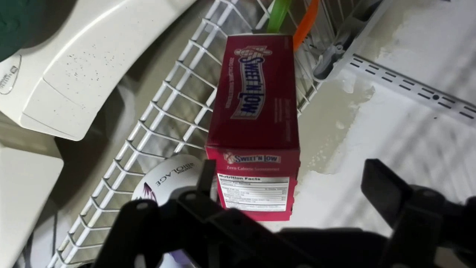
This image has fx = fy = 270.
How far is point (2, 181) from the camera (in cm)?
40.5
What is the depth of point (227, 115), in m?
0.204
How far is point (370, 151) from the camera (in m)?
0.479
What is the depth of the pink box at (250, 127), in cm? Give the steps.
Actual size ~ 6.4 cm
Opposite edges: (209, 127), (298, 127)
Size in pixels = 298 - 209 = 89 px
Depth = focal length * actual size / size in pixels = 270 * 6.4 / 89 = 19.4 cm
